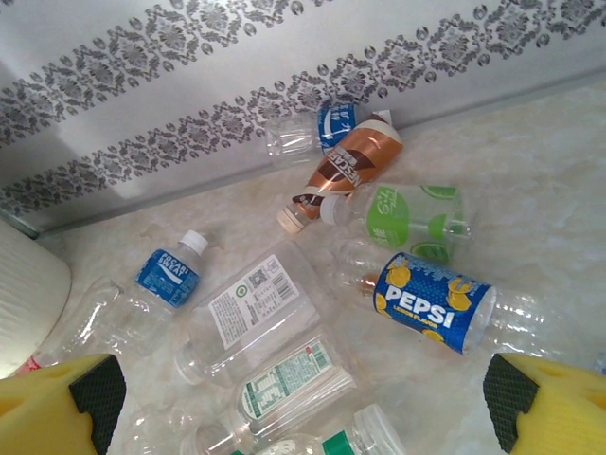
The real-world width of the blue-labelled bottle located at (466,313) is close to 2 in.
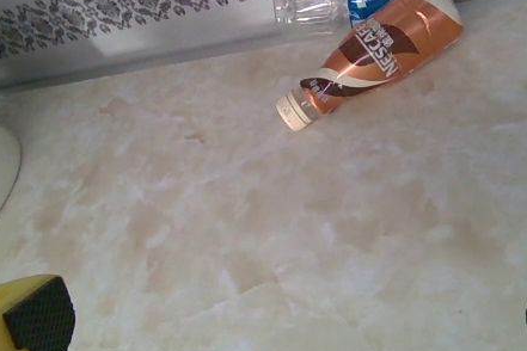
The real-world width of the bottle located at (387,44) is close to 2 in.
